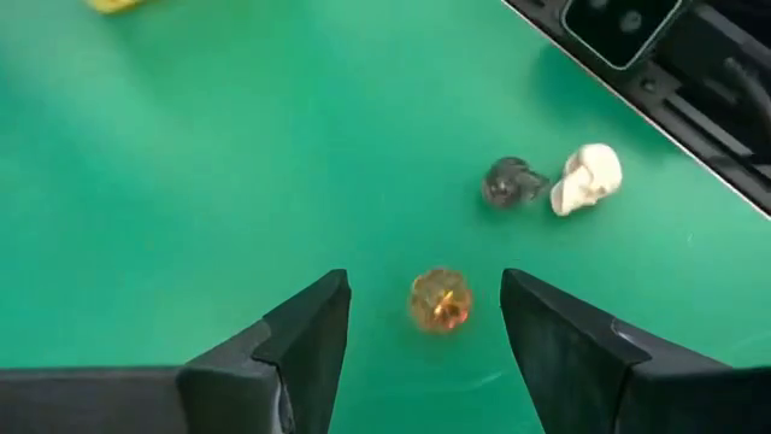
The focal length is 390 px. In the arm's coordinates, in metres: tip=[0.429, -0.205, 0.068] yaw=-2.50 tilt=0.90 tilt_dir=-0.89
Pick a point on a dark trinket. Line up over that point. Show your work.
Dark trinket: at (512, 182)
Going straight down, the gripper lands at: (423, 329)
Gap right in the picture ≈ 0.039 m
Gap up in the picture ≈ 0.057 m
Picture right, in the arm's axes = (cos(yaw), sin(yaw)) = (cos(-2.50), sin(-2.50)) = (-0.801, -0.598)
Picture up, in the arm's axes = (-sin(yaw), cos(yaw)) = (0.598, -0.801)
Move = gap right × picture right + gap up × picture up = 0.039 × (-0.801, -0.598) + 0.057 × (0.598, -0.801) = (0.003, -0.069) m
Target = tip + move = (0.429, -0.205) + (0.003, -0.069) = (0.432, -0.274) m
Distance to move = √(0.003² + (-0.069)²) = 0.069 m
Lined up to begin with (within 0.02 m)? 0.069 ≥ 0.02, so no
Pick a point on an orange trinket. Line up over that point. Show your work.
Orange trinket: at (439, 300)
Going straight down, the gripper lands at: (423, 329)
Gap right in the picture ≈ 0.007 m
Gap up in the picture ≈ 0.009 m
Picture right, in the arm's axes = (cos(yaw), sin(yaw)) = (cos(-2.50), sin(-2.50)) = (-0.801, -0.598)
Picture up, in the arm's axes = (-sin(yaw), cos(yaw)) = (0.598, -0.801)
Move = gap right × picture right + gap up × picture up = 0.007 × (-0.801, -0.598) + 0.009 × (0.598, -0.801) = (0.000, -0.011) m
Target = tip + move = (0.429, -0.205) + (0.000, -0.011) = (0.429, -0.216) m
Distance to move = √(0.000² + (-0.011)²) = 0.011 m
Lined up to begin with (within 0.02 m)? 0.011 < 0.02, so yes
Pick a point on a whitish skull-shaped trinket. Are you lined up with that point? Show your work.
Whitish skull-shaped trinket: at (588, 179)
Going straight down, the gripper lands at: (423, 329)
Gap right in the picture ≈ 0.070 m
Gap up in the picture ≈ 0.057 m
Picture right, in the arm's axes = (cos(yaw), sin(yaw)) = (cos(-2.50), sin(-2.50)) = (-0.801, -0.598)
Picture up, in the arm's axes = (-sin(yaw), cos(yaw)) = (0.598, -0.801)
Move = gap right × picture right + gap up × picture up = 0.070 × (-0.801, -0.598) + 0.057 × (0.598, -0.801) = (-0.022, -0.088) m
Target = tip + move = (0.429, -0.205) + (-0.022, -0.088) = (0.407, -0.293) m
Distance to move = √((-0.022)² + (-0.088)²) = 0.091 m
Lined up (within 0.02 m)? 0.091 ≥ 0.02, so no
